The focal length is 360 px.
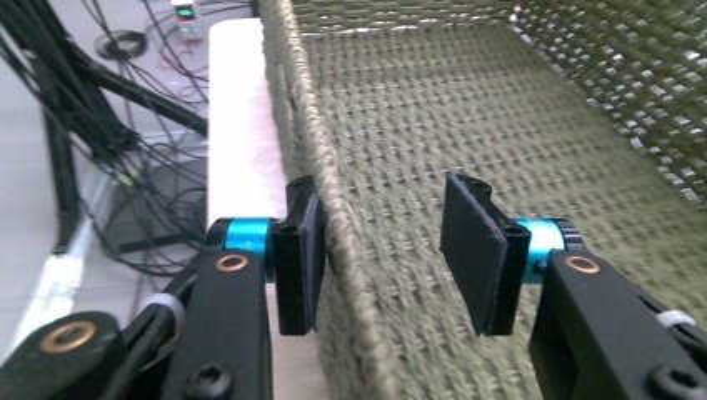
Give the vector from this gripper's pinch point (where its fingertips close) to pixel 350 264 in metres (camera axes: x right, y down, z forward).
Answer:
(-0.010, 0.014, -0.022)

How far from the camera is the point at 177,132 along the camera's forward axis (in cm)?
117.2

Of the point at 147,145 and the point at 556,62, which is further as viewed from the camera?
the point at 147,145

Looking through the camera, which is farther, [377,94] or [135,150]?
[135,150]

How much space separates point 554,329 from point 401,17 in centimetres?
34.1

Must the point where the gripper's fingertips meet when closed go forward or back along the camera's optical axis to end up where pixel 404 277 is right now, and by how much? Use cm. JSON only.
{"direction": "forward", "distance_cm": 8.9}

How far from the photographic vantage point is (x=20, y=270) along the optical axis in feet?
3.003

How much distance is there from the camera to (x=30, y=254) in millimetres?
942

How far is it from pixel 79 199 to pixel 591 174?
43.73 inches

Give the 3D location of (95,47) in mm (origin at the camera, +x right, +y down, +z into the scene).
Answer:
(-1090, -646, 1518)

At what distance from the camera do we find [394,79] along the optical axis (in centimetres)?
30.9

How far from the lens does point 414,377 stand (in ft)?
0.566

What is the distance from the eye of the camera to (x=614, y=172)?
0.261 metres

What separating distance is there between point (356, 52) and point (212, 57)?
151 millimetres

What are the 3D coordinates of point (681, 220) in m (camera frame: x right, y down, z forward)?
(0.218, 0.014, 0.239)

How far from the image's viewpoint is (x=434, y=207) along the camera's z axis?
0.231 m

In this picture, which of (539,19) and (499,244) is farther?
(539,19)

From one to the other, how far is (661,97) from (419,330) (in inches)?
9.89

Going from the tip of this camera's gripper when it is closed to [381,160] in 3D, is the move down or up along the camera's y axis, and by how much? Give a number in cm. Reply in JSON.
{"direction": "up", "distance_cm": 2.9}

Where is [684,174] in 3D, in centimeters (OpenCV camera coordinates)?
(23.4, -1.8, 25.4)

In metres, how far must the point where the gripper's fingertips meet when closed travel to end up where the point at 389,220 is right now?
0.112

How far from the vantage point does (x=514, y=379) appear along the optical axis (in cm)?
17.4

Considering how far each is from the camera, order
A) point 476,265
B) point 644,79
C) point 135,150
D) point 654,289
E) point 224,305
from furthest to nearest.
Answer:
point 135,150 → point 644,79 → point 654,289 → point 476,265 → point 224,305

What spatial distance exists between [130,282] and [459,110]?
37.29 inches

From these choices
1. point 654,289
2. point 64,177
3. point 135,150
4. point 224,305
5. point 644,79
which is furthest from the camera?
point 135,150

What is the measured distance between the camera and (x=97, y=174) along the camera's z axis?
1015 millimetres

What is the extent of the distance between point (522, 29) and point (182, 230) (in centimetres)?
90.9
